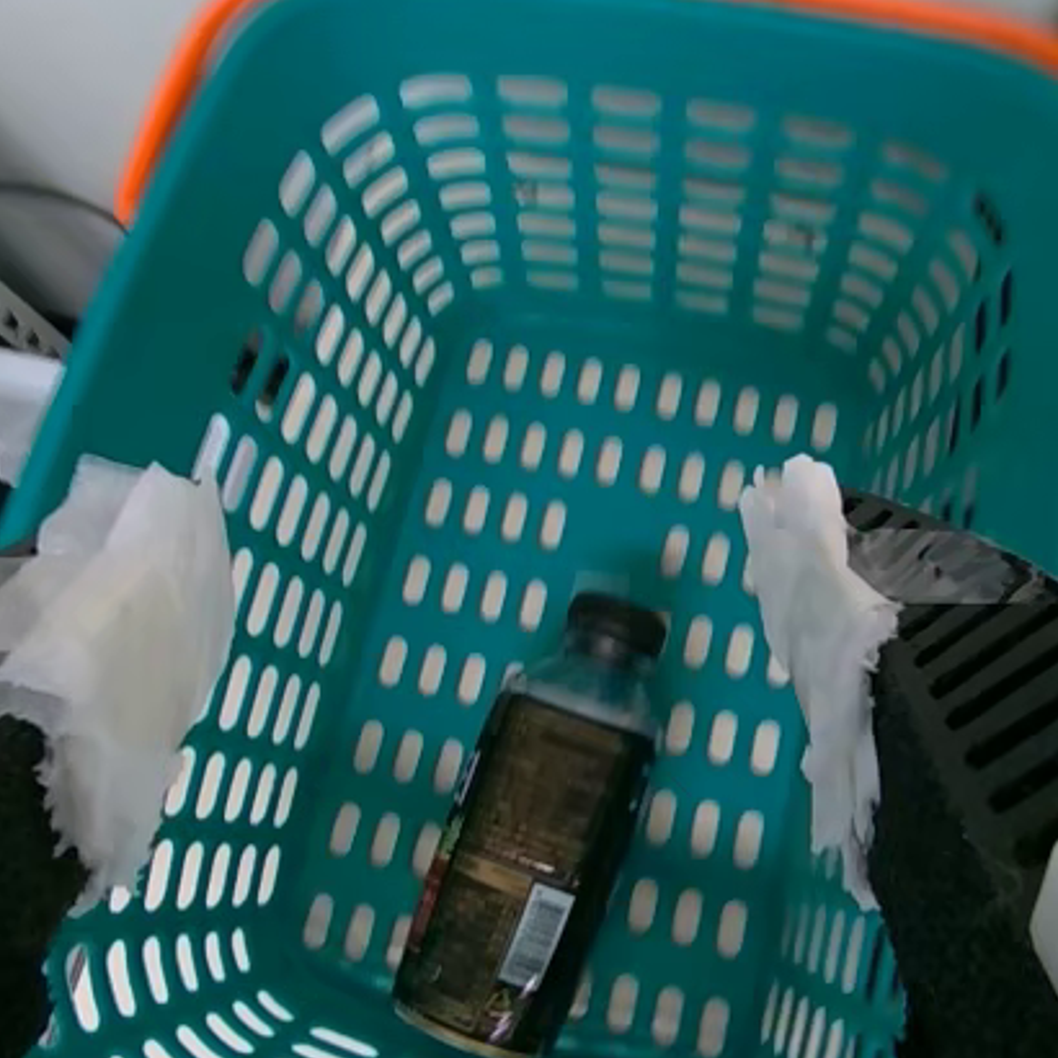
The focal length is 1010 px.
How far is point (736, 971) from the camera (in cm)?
39.8
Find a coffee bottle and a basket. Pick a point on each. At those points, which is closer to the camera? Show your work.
Coffee bottle: pixel (530, 863), depth: about 34.6 cm
Basket: pixel (207, 145), depth: about 29.8 cm
Comparison: 29.8 < 34.6
Closer: basket
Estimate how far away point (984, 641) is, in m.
0.093
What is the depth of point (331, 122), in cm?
34.6
